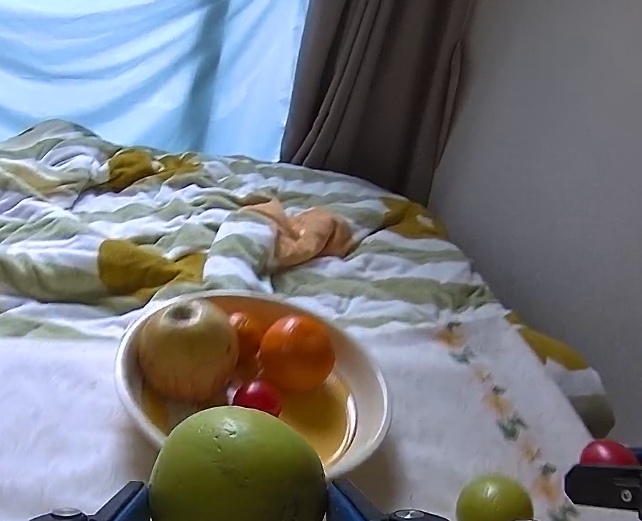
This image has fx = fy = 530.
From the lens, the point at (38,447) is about 11.3 in away.
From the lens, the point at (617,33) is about 35.5 in away.
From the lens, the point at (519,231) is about 47.4 in away.
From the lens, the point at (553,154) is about 43.3 in away.
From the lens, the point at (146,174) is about 44.8 in away.
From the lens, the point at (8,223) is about 31.3 in away.
